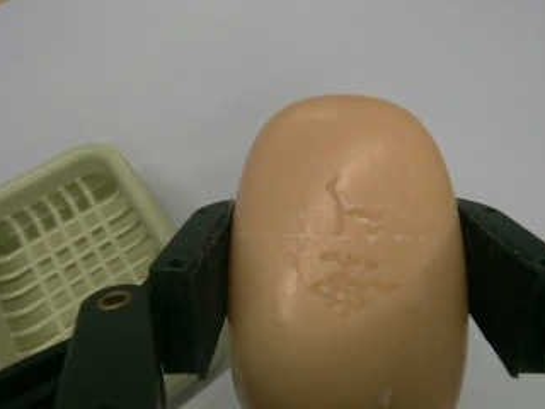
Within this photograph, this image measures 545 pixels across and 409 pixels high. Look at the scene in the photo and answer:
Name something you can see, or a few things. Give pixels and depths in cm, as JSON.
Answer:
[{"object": "pale green soap dish", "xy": [45, 247], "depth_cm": 18.1}]

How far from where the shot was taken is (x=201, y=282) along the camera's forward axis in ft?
0.235

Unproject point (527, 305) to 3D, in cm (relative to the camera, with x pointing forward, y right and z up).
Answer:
(6.3, 4.7, -1.9)

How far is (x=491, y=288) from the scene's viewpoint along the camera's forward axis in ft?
0.242

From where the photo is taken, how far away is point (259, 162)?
0.089 metres

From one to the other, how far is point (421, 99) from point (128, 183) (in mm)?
178

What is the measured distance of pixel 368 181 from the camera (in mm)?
79

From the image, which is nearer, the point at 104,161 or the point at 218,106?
the point at 104,161

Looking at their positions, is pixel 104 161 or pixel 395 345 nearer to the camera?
pixel 395 345

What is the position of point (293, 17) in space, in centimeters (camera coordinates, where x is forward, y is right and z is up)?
(26.9, 1.6, 13.6)

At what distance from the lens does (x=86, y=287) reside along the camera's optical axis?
17.0cm

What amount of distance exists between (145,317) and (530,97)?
260 mm

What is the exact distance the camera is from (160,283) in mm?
68

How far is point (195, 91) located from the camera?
243 millimetres

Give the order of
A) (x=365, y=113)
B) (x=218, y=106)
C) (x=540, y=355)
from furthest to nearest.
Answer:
(x=218, y=106) → (x=365, y=113) → (x=540, y=355)

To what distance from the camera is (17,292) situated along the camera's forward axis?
0.558 feet

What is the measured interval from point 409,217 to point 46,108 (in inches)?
9.76

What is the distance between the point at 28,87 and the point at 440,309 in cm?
28.2
